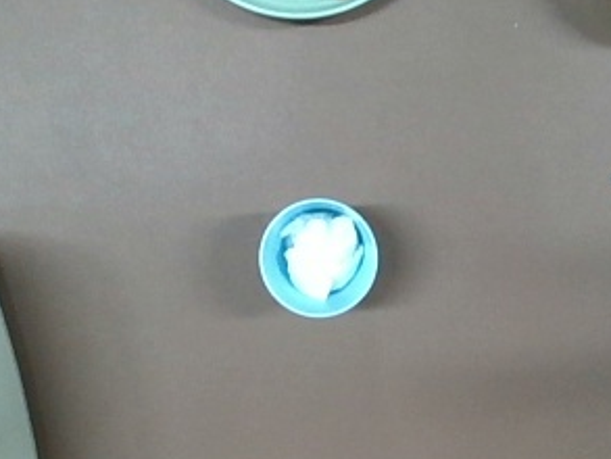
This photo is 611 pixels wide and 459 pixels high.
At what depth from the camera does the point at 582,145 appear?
58.4 centimetres

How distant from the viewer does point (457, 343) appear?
60.1 cm

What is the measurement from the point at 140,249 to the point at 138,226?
1.7cm

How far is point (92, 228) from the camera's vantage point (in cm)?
61.6

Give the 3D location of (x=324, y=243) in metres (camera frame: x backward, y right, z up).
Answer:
(-0.564, 0.014, -0.010)

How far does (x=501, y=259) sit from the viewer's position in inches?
23.41

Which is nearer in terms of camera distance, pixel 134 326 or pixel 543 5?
pixel 543 5

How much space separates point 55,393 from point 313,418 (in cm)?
20.1

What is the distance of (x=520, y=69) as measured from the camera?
1.917ft

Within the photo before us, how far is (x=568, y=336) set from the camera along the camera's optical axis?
594mm

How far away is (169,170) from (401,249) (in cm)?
18.0

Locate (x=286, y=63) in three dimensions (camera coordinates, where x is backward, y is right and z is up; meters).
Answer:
(-0.597, -0.012, 0.117)

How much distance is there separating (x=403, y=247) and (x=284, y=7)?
18.8 cm

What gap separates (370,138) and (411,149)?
0.102 ft

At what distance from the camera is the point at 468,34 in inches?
23.05

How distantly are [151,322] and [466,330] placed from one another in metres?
0.238

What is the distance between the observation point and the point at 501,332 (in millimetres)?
598

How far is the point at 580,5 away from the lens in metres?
0.578

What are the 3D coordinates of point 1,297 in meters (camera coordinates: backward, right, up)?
(-0.624, -0.229, -0.053)
